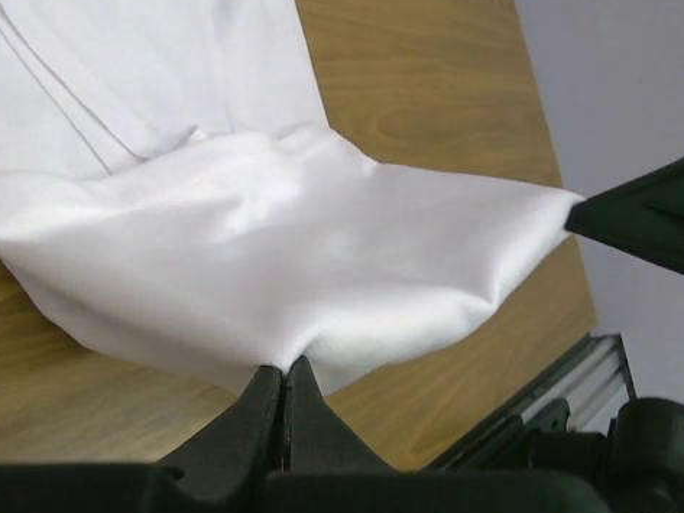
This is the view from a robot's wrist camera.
Measured from the camera, point (537, 39) is 0.749 meters away.
Measured from the camera, point (120, 62) is 0.282 meters away.
Measured from the camera, point (570, 296) is 0.678 meters away.
Measured from the camera, point (574, 494) is 0.032 meters away.
Measured from the camera, point (430, 333) is 0.182 meters away.
Measured from the camera, point (213, 46) is 0.327 meters away.
Measured from the camera, point (96, 286) is 0.190 meters away.
